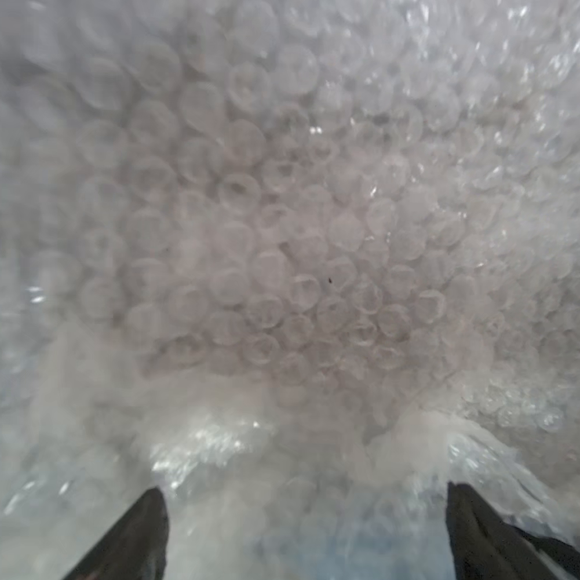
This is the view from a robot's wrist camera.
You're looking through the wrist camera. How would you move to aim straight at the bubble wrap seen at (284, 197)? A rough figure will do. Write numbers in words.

One centimetre to the left, then six centimetres up

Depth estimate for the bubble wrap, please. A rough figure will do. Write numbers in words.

Nine centimetres

